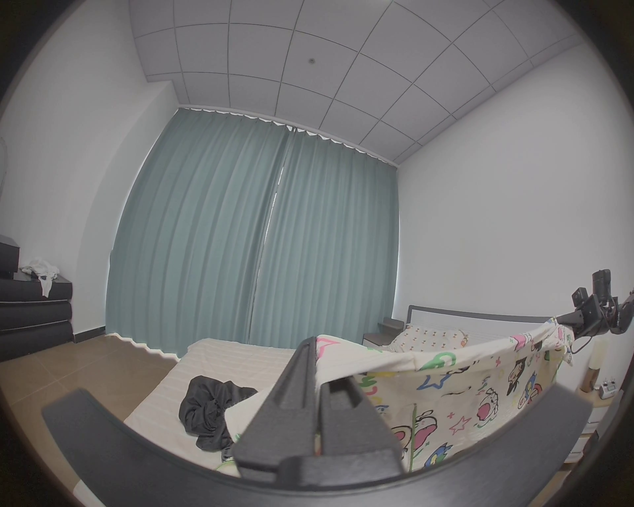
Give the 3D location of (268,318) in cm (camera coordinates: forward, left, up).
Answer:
(157.2, 45.3, -62.8)

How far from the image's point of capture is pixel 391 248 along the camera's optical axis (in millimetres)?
2141

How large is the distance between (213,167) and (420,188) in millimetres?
2477

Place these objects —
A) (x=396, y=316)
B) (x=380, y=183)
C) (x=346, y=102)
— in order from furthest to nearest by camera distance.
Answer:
(x=380, y=183)
(x=396, y=316)
(x=346, y=102)

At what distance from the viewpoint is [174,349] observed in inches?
49.01

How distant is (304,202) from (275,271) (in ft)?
2.71

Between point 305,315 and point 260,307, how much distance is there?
0.46 metres

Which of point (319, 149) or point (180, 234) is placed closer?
point (180, 234)

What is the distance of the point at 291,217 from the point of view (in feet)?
5.85

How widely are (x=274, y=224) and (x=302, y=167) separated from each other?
0.80 meters

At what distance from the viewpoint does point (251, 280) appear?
5.148 feet

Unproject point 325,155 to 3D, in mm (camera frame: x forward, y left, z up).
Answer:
(2039, -132, 1276)

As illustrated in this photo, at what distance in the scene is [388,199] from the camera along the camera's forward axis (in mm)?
2246

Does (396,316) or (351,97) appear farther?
(396,316)

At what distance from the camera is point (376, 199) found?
2174 mm

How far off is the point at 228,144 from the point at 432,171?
2466mm

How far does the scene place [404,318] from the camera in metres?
1.80

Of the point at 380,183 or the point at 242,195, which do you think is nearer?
the point at 242,195

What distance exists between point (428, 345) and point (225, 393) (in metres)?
1.52

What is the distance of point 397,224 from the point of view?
223.1 cm

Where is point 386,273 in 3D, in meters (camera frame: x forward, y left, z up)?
(2.075, -0.902, -0.260)

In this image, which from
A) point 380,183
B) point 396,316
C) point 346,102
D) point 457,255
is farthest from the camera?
point 380,183

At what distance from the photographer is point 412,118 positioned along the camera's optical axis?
1509mm
